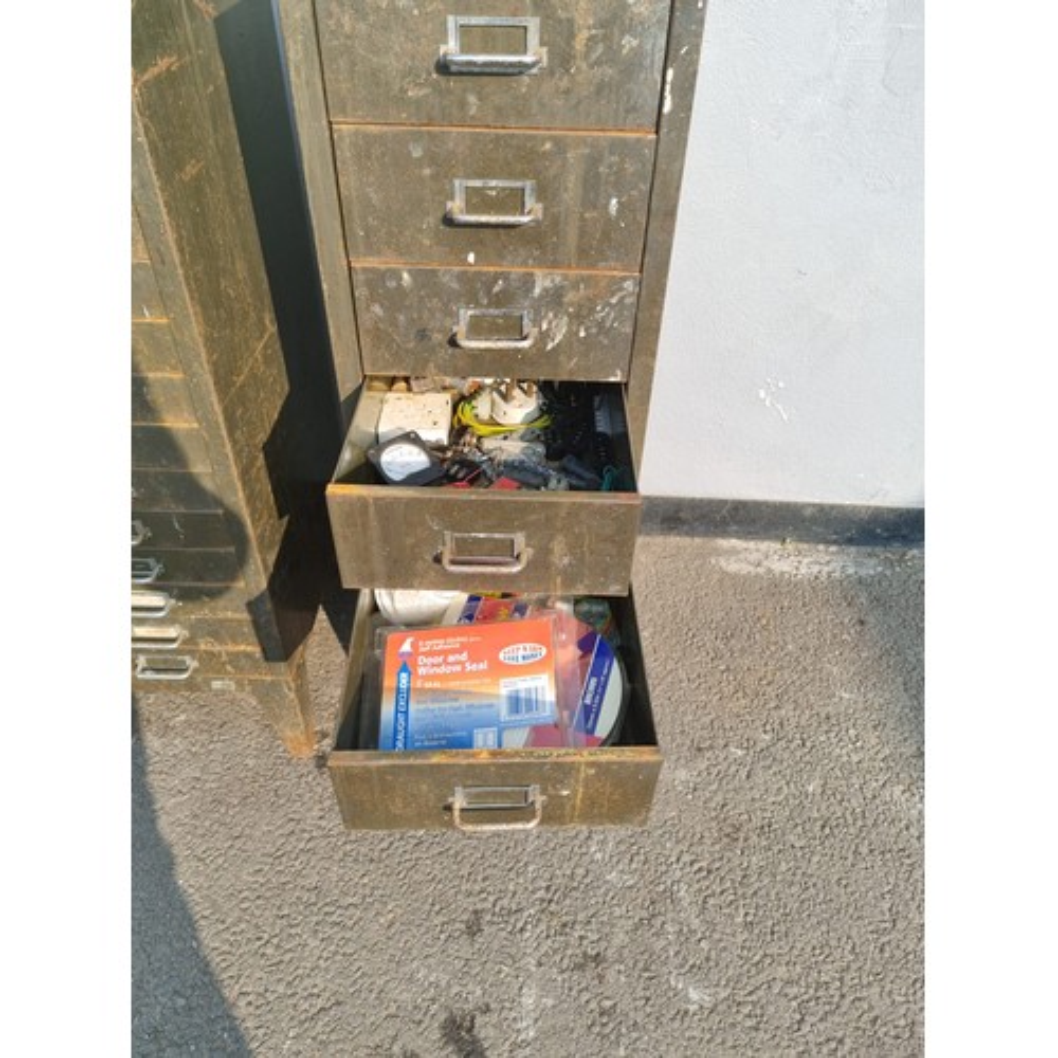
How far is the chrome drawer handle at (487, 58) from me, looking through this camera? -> 36.2 in, roughly.
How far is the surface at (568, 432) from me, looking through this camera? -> 48.7 in, roughly.
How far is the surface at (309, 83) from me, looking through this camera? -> 36.9 in, roughly.
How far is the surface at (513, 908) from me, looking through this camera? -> 47.6 in, roughly.
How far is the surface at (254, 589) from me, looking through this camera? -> 46.9 in, roughly.
